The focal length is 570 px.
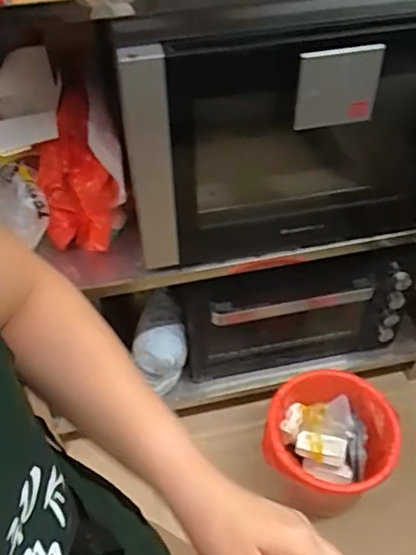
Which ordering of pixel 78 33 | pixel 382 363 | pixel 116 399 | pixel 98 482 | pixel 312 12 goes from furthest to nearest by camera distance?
pixel 382 363, pixel 78 33, pixel 312 12, pixel 98 482, pixel 116 399

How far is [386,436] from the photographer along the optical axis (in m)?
1.259

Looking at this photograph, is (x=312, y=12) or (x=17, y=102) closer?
(x=312, y=12)

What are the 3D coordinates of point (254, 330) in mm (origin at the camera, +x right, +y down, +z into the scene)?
(114, 131, 1427)

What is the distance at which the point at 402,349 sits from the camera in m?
1.577

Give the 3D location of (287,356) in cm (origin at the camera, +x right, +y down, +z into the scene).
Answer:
(20.7, 20.5, 151.5)

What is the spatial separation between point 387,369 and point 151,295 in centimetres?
71.6

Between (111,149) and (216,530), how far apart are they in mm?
776

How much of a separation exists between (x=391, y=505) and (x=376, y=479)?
0.853 ft

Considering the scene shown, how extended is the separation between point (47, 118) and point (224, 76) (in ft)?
1.183

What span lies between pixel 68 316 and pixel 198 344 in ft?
3.313

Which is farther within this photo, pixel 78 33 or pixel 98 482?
pixel 78 33

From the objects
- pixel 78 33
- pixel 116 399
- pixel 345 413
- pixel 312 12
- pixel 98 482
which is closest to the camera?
pixel 116 399

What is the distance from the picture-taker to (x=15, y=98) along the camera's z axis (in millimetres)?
1070

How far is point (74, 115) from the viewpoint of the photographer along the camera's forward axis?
99.5 cm

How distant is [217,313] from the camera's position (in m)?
1.250

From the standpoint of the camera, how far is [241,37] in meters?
0.776

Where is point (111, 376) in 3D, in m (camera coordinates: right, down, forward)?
(-0.069, 0.070, 0.412)

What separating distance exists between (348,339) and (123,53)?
1015 mm

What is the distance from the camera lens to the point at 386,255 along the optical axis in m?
1.237

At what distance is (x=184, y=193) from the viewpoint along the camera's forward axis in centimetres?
106.9

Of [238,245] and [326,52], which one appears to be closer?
[326,52]

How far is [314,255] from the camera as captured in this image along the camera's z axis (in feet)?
3.827
